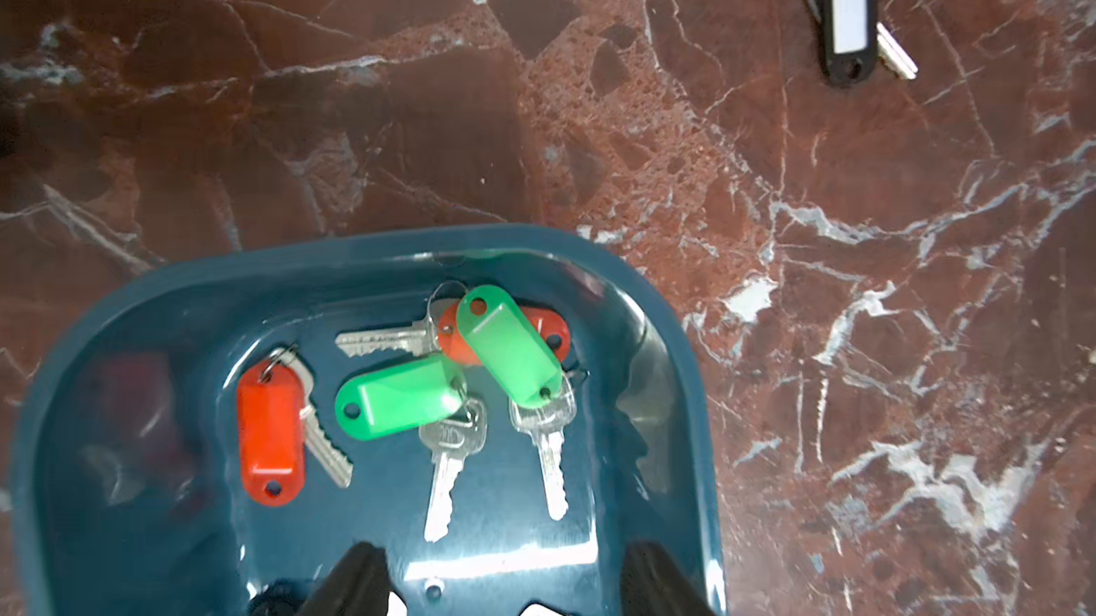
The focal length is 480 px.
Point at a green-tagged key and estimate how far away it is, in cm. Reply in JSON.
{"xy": [513, 352], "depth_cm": 17.1}
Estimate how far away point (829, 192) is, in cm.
18.7
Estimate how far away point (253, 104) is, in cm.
16.8
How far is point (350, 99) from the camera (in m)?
0.171
